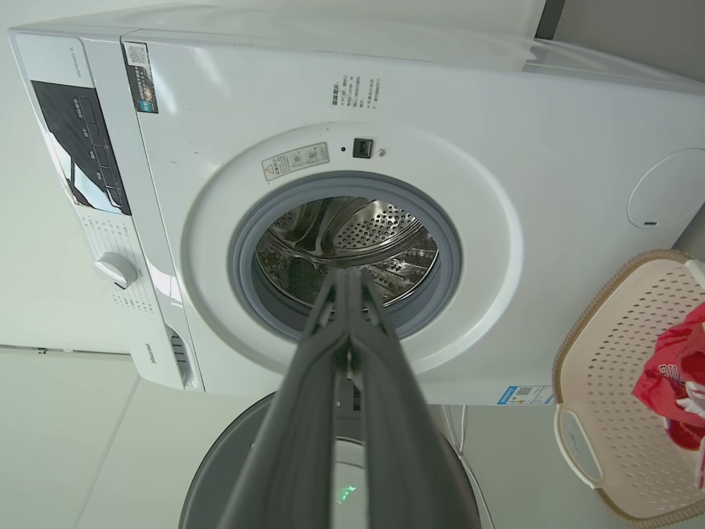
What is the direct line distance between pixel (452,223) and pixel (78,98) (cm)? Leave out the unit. 45.8
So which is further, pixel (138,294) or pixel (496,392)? pixel (496,392)
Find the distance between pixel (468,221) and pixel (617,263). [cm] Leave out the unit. 23.6
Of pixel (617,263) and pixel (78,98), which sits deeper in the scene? pixel (617,263)
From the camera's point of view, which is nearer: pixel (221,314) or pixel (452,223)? pixel (452,223)
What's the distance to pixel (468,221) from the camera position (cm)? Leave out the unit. 48.7
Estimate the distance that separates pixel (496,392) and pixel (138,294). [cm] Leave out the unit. 67.2
